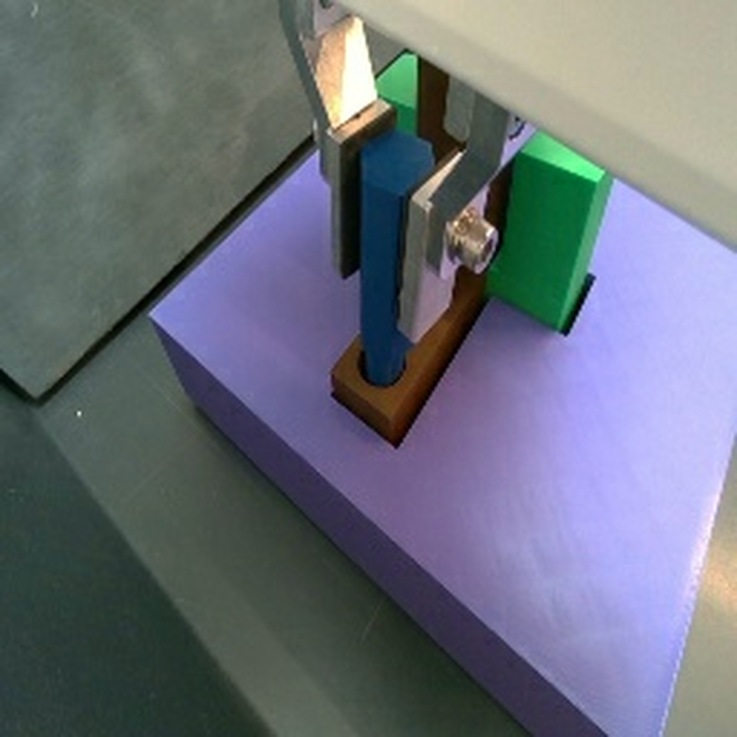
Estimate depth: the green block at (548, 234).
A) 17 inches B) 7 inches C) 27 inches D) 11 inches
B
Estimate depth: the spot at pixel (272, 136).
A) 14 inches B) 2 inches C) 4 inches D) 7 inches
A
Estimate depth: the purple slab at (548, 551).
A) 10 inches B) 6 inches
B
Estimate depth: the spot at pixel (272, 231).
A) 9 inches B) 5 inches C) 2 inches D) 19 inches
A
